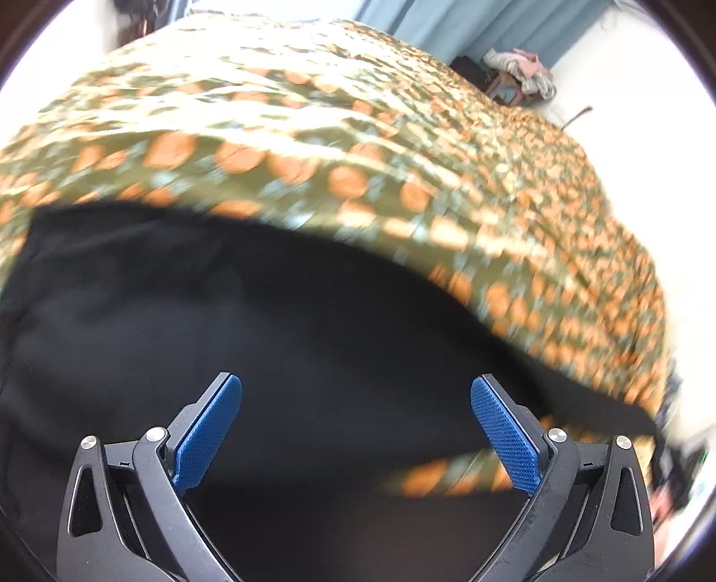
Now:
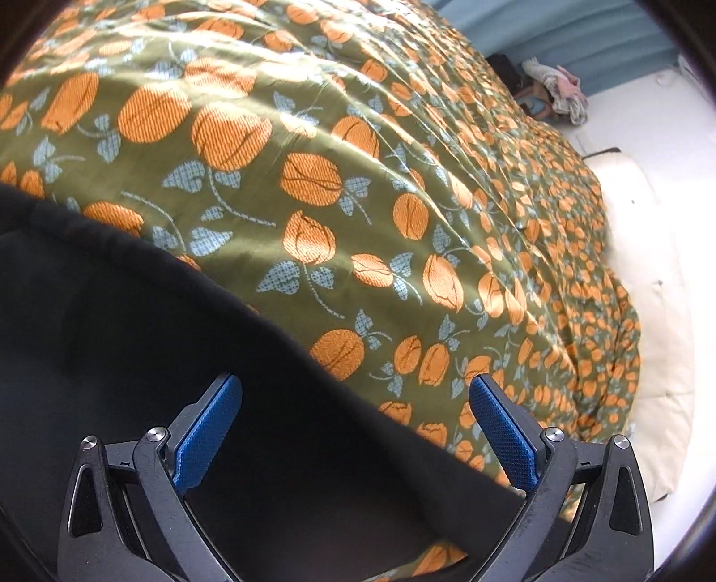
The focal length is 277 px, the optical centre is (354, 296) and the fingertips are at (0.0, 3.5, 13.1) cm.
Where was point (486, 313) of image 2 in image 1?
[487, 254]
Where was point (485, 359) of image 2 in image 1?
[501, 288]
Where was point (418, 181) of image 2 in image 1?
[415, 175]
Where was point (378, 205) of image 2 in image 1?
[390, 193]
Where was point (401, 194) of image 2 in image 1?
[402, 184]
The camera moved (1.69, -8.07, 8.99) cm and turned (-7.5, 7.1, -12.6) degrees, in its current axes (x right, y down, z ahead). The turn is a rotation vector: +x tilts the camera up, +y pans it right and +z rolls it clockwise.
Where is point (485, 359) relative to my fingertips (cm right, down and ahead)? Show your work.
Same point in image 1: (501, 288)
Lens distortion: noticeable, but triangulation still works here
With the camera's turn undone = (501, 288) rotated by (7.5, -7.1, 12.6) degrees = (462, 280)
Parallax in y = 280 − 359 = -79 px
Pixels from centre = 280 − 296 = -16 px
Depth = (focal length × move down − pixels from centre × move ahead) / parallax = (277 × (-8.07) − (-16) × 8.99) / (-79) = (-2235.39 − (-143.84)) / (-79) = -2091.55 / (-79) = 26.5 cm
Right of the camera ≈ 13.8 cm
Down from the camera ≈ 6.7 cm
Offset = (right, down, depth) − fingertips = (13.8, 6.7, 26.5) − (0.0, 3.5, 13.1) = (13.8, 3.2, 13.4) cm
Between the fingers? no
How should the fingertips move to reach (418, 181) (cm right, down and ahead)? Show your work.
Same point in image 1: (415, 175)
Lens distortion: too large to triangulate
Depth ≈ 23.3 cm
Right of the camera ≈ 5.9 cm
Down from the camera ≈ -10.5 cm
Offset = (right, down, depth) − fingertips = (5.9, -10.5, 23.3) − (0.0, 3.5, 13.1) = (5.9, -14.0, 10.2) cm
Between the fingers? no
